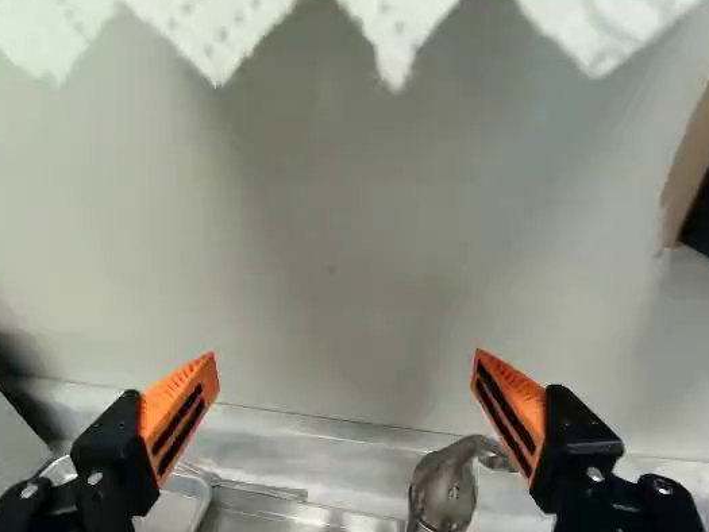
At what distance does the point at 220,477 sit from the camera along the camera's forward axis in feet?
1.313

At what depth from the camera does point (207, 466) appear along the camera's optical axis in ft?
1.319

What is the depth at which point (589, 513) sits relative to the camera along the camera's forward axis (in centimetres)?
9.1

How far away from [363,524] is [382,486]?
0.045 meters

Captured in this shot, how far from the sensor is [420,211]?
247mm

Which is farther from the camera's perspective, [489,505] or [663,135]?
[489,505]

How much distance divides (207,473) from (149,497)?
35.7 cm

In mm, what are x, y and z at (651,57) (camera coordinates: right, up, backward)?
(166, 117, -188)

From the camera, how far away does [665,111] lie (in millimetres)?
199

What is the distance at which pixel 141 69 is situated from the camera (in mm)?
227

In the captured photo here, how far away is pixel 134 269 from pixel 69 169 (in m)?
0.100

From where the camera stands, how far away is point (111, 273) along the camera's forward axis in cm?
31.8

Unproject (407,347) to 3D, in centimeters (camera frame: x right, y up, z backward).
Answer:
(5.0, -7.9, -31.0)

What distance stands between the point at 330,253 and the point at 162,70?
17.5 centimetres

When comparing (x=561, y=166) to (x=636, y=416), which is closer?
(x=561, y=166)

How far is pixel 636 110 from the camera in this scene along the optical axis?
0.201 m

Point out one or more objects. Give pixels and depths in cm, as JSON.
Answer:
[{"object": "wall", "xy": [345, 259], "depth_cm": 27.5}]

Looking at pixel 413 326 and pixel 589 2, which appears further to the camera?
pixel 413 326
